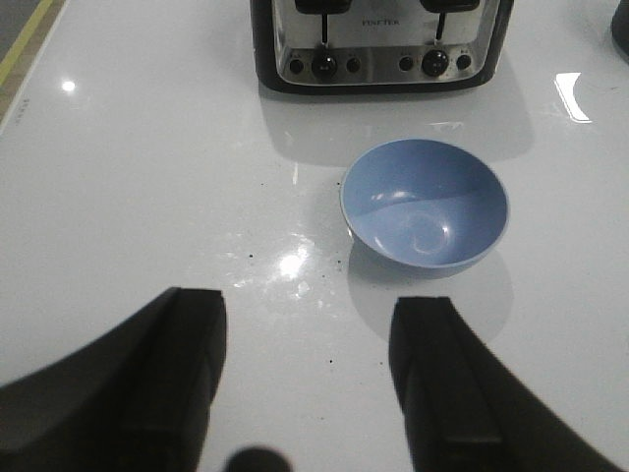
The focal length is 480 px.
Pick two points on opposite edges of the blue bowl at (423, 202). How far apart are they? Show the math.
Physical span: about 13.3 cm
Opposite edges: (341, 204), (507, 204)
Span in pixels = 507 - 341 = 166 px
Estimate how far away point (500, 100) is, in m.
0.540
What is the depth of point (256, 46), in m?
0.506
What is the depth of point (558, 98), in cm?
53.8
